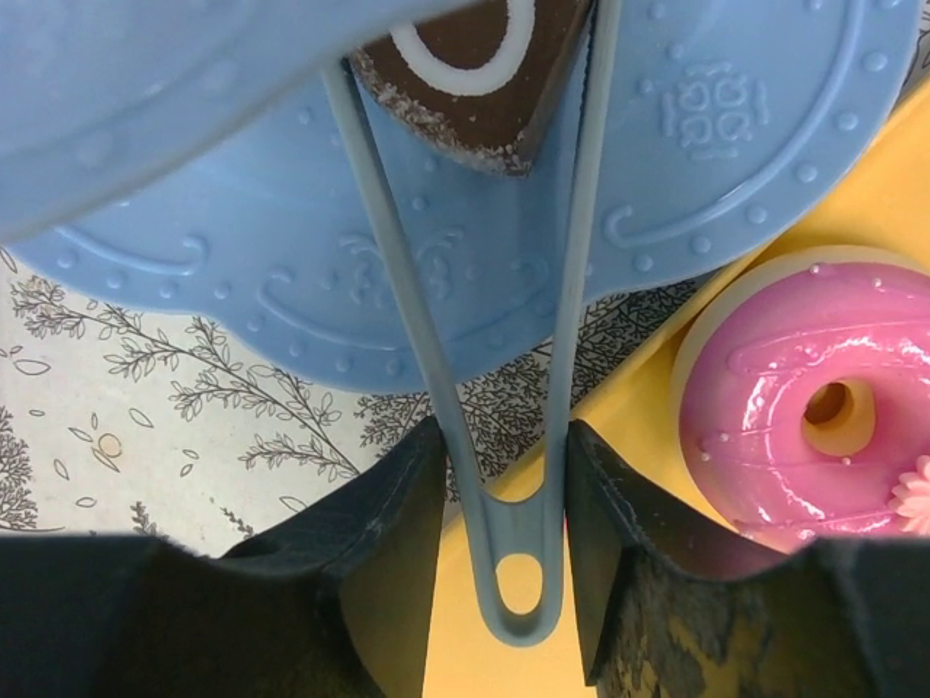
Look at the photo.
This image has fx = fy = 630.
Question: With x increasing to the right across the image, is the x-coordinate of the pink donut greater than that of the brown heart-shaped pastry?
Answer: yes

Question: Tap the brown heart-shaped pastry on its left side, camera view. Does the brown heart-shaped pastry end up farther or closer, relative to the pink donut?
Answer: closer

